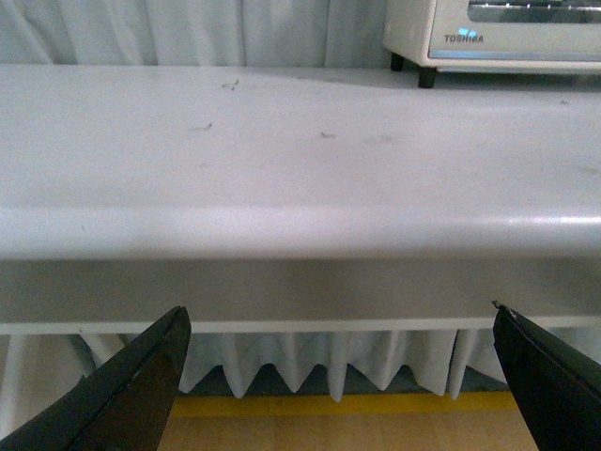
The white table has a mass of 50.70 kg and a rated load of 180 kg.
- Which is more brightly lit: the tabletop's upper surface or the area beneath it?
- The upper surface
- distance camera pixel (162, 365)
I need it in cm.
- 8.4 cm
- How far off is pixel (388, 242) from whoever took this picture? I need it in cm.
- 20.0 cm
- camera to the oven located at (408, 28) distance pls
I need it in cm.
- 44.3 cm
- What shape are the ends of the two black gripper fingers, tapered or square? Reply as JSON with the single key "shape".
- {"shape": "tapered"}
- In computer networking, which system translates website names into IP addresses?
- DNS (Domain Name System)
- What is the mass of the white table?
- 50.70 kg
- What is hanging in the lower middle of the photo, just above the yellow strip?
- A pale pleated curtain
